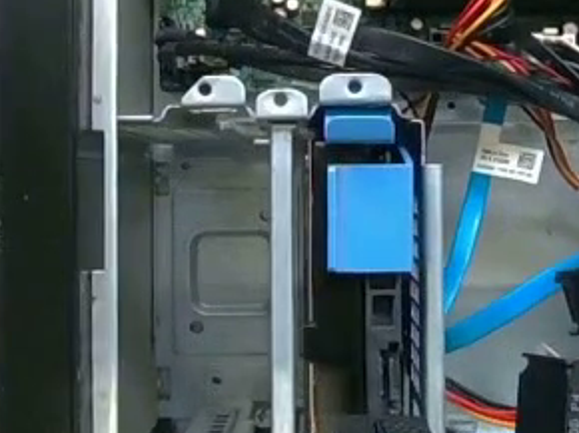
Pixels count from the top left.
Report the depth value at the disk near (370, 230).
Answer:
7.6 in.
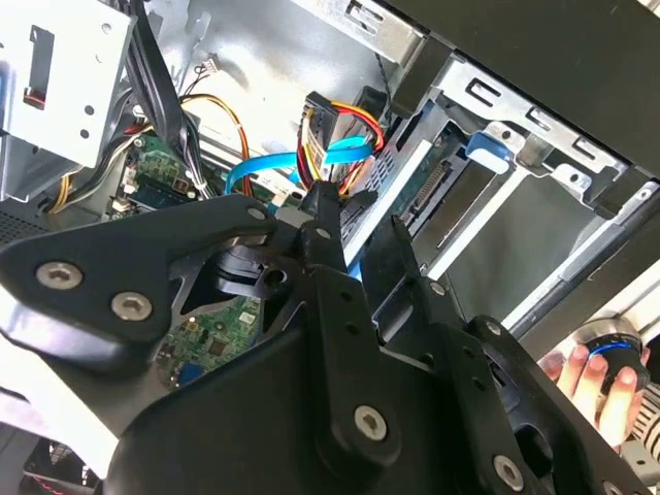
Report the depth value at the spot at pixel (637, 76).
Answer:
5.1 in.
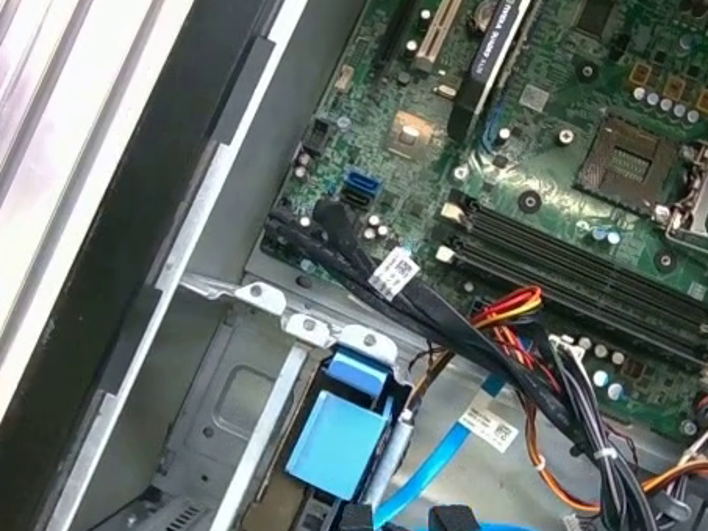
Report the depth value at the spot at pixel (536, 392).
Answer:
10.0 in.
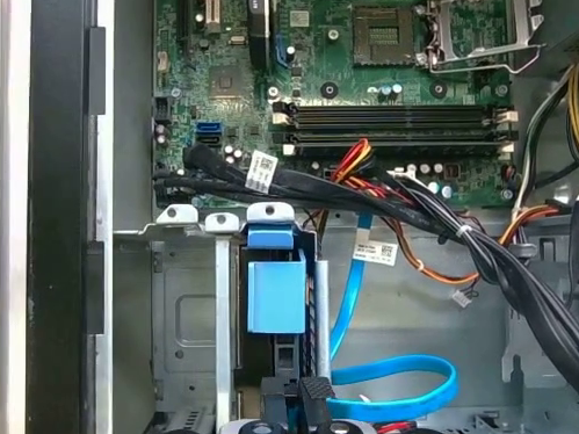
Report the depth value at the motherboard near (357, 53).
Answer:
12.7 in.
